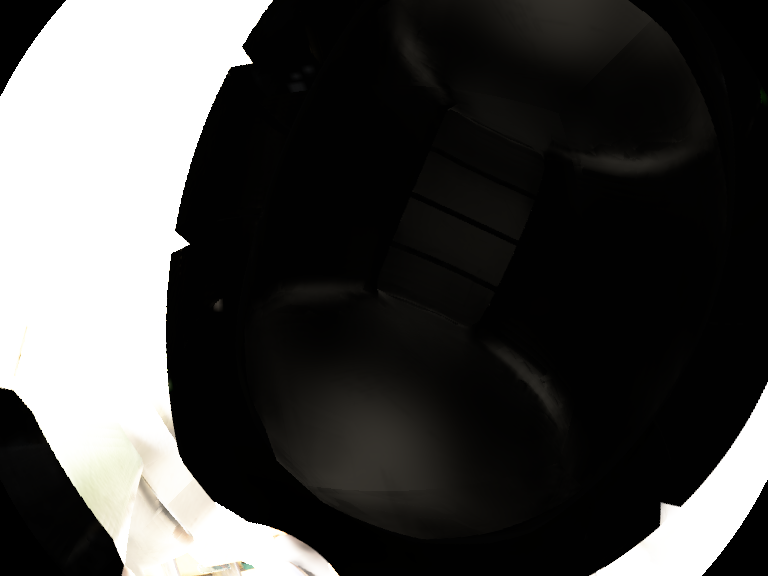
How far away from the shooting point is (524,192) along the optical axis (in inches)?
2.18

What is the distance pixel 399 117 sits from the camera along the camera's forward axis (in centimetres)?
4.3

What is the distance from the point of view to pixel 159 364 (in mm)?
45

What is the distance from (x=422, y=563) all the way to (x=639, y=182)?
0.063 m

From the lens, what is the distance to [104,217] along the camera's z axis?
4.165 feet

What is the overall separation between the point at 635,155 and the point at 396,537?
65 millimetres

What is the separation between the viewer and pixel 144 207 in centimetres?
155.4

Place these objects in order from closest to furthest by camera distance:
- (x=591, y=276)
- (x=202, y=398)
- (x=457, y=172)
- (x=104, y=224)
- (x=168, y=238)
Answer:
(x=202, y=398), (x=591, y=276), (x=457, y=172), (x=104, y=224), (x=168, y=238)

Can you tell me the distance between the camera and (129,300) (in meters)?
1.352

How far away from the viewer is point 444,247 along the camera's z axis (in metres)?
0.064

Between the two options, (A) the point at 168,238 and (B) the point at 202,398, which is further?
(A) the point at 168,238

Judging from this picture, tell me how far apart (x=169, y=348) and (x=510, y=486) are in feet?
0.116

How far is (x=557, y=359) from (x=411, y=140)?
0.175ft

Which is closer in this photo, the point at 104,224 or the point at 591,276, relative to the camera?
the point at 591,276

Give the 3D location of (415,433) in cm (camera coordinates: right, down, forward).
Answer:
(0.3, 1.5, 2.4)

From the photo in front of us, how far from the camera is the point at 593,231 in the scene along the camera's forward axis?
0.130 ft

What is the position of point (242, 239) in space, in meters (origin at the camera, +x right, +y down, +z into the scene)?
(-0.021, -0.007, 0.034)

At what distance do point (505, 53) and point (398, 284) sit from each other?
0.187 feet

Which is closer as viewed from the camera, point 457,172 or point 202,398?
point 202,398

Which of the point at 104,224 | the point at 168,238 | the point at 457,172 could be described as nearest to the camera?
the point at 457,172

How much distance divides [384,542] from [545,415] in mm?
36

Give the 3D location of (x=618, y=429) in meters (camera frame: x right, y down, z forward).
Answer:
(0.027, 0.016, 0.017)

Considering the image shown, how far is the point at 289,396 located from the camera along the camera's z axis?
0.073ft
